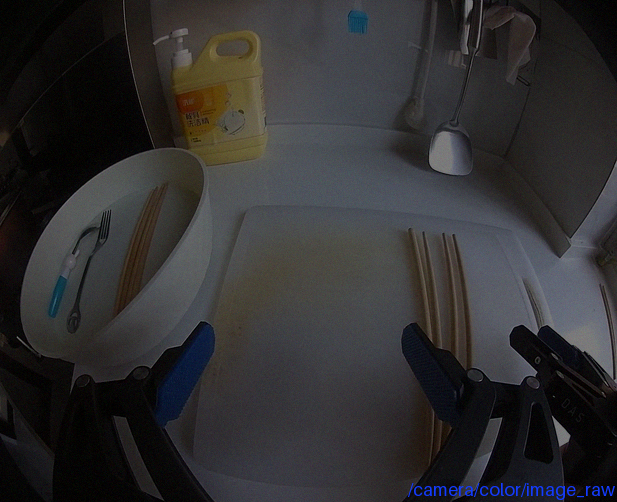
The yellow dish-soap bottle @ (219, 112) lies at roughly 0.276 m from the camera.
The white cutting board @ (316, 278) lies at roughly 0.209 m from the camera.
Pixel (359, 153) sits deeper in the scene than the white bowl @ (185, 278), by 0.212 m.
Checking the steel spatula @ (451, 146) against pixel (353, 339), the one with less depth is pixel (353, 339).
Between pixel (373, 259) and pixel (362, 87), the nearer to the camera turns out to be pixel (373, 259).
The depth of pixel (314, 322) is 0.185 m.
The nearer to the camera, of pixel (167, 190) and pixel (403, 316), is pixel (403, 316).
